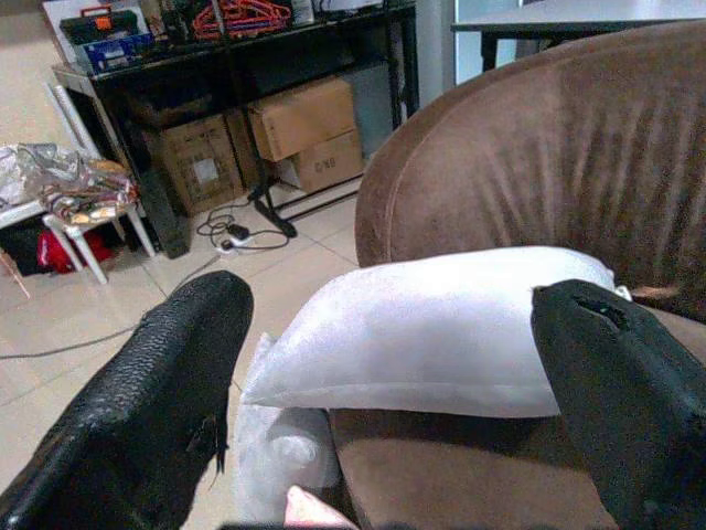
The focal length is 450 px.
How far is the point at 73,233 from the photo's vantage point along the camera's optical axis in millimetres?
1530

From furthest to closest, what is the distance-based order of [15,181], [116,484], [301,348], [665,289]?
[15,181] → [665,289] → [301,348] → [116,484]

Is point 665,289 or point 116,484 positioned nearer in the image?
point 116,484

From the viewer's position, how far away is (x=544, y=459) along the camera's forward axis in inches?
19.08

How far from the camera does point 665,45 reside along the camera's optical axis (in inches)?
24.52

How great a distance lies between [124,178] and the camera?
5.147ft

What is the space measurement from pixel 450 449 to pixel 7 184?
1.914 metres

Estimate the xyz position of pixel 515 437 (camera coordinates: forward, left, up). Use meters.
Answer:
(0.510, -0.177, -0.194)

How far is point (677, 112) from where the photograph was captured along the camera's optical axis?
1.975 ft

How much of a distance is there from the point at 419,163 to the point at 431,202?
0.060 meters

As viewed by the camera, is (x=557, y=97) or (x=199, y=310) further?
(x=557, y=97)

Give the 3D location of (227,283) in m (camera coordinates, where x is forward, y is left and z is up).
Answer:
(0.095, 0.028, -0.004)

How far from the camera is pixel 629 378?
0.069 m

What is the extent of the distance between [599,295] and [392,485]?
0.488m

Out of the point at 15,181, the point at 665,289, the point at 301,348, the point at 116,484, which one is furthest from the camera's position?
the point at 15,181

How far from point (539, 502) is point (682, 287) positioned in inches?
15.29

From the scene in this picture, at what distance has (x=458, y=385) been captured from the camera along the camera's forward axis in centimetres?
45.5

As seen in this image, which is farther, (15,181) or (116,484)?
(15,181)

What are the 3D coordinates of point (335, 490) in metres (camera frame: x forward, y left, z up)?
(0.598, 0.031, -0.299)

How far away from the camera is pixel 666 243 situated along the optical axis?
2.067 ft

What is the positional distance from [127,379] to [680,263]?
73.9 centimetres

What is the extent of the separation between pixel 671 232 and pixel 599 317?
0.672 m

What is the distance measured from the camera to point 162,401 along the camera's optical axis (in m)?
0.064
